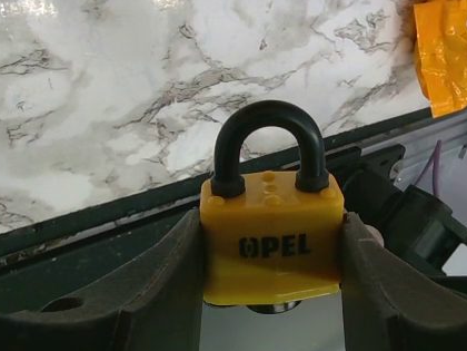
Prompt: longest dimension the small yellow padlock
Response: 6.3 centimeters.

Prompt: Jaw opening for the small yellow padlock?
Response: It measures about 4.3 centimeters.

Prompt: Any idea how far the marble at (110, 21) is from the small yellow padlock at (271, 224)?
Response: ~19.0 centimeters

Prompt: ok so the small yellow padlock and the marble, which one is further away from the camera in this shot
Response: It would be the marble.

